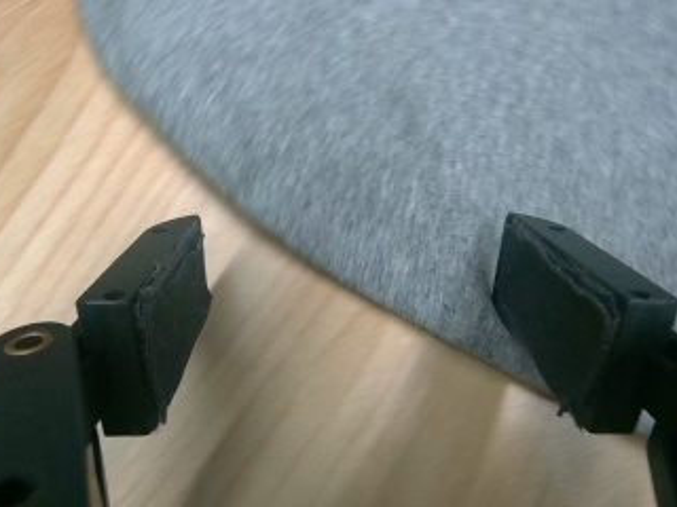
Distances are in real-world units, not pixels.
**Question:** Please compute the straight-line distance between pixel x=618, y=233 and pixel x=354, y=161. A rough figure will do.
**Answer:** They're about 6 cm apart.

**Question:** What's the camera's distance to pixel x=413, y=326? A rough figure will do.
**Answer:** 11 cm from the camera.

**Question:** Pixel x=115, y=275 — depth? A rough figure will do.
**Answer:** Roughly 7 cm.

